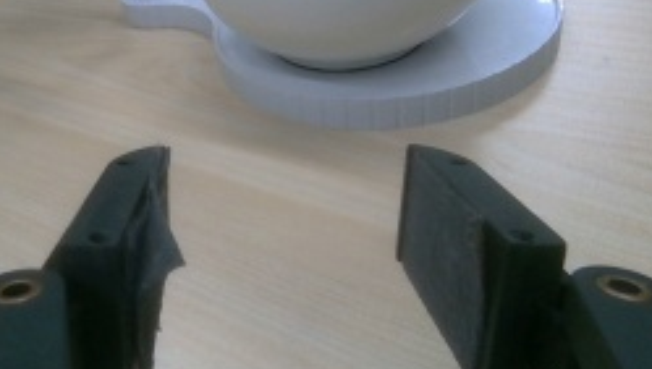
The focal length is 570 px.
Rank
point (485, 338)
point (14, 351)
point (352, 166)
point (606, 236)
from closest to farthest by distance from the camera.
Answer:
point (14, 351) < point (485, 338) < point (606, 236) < point (352, 166)

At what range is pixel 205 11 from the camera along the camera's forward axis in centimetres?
31.2

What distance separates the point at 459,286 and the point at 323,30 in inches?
5.74

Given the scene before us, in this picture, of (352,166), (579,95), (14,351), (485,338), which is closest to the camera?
(14,351)

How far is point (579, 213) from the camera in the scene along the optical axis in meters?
0.197

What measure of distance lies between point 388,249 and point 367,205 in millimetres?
21

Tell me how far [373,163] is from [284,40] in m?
0.059

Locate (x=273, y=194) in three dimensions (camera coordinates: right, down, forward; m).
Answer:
(-0.020, 0.004, 0.215)

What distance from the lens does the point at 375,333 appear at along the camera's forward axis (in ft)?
0.555

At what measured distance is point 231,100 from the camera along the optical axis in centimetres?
26.5

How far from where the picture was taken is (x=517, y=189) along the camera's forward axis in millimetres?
207

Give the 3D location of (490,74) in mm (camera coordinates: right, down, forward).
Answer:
(65, -44, 238)

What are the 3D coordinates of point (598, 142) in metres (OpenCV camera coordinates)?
(0.097, -0.016, 0.222)

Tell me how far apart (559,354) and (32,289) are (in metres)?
0.064

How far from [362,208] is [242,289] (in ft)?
0.171

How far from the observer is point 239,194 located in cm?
21.6

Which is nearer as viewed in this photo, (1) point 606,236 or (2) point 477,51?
(1) point 606,236

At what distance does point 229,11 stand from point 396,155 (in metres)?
0.086

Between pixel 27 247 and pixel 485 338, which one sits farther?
pixel 27 247

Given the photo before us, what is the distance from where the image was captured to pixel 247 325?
17.3 centimetres

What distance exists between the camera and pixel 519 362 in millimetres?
81

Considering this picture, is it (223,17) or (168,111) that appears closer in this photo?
(223,17)

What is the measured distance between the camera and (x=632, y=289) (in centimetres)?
7.4
